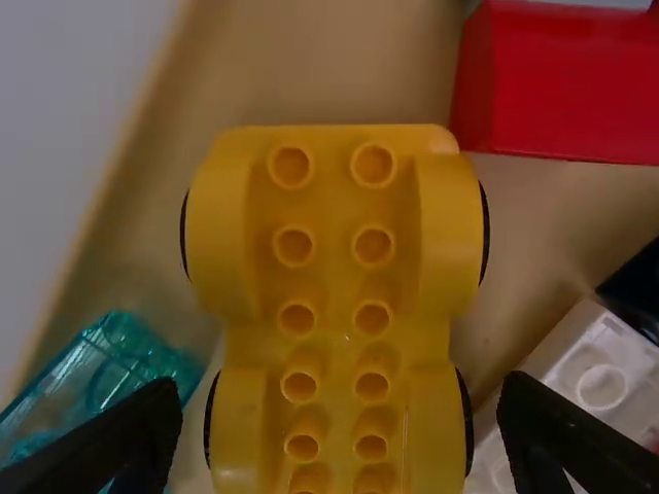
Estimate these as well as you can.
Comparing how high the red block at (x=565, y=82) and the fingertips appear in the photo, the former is higher.
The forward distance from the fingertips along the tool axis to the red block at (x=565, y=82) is 1 cm.
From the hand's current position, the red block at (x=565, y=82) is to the right.
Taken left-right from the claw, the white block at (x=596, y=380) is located 6 cm to the right.
